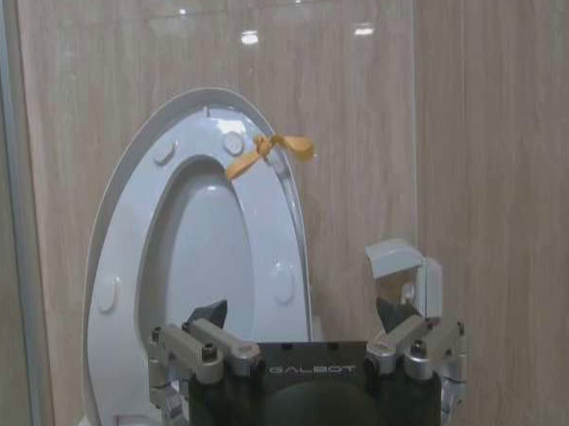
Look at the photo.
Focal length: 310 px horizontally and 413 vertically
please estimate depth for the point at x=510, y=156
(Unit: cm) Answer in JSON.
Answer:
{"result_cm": 44.7}
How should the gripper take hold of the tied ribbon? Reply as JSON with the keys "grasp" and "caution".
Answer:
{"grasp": "pinch a loose end of the ribbon between the fingers", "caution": "pull gently so the knot does not come undone"}
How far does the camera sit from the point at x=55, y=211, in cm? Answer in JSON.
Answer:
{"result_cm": 90.7}
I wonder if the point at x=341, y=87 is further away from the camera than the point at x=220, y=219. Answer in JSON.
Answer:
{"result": true}
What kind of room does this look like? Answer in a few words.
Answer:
A bathroom or toilet stall
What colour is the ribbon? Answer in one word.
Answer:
Orange
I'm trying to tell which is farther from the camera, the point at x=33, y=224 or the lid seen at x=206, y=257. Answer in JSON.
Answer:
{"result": "point at x=33, y=224"}
